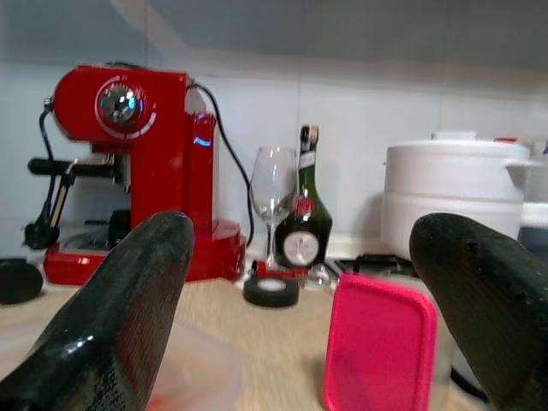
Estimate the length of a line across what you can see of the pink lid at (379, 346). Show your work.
Real size ≈ 6.7 cm
Edges: (328, 340), (435, 353)
Size in pixels = sqrt((435 - 328)^2 + (353 - 340)^2) = 108 px
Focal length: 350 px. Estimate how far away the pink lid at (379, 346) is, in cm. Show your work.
Depth = focal length * real size / size in pixels = 350 * 6.7 / 108 = 21.7 cm
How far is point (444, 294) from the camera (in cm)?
8.5
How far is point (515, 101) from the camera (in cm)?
75.2
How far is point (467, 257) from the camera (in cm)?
7.4
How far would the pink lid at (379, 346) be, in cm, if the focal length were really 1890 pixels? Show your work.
Depth = focal length * real size / size in pixels = 1890 * 6.7 / 108 = 117.2 cm
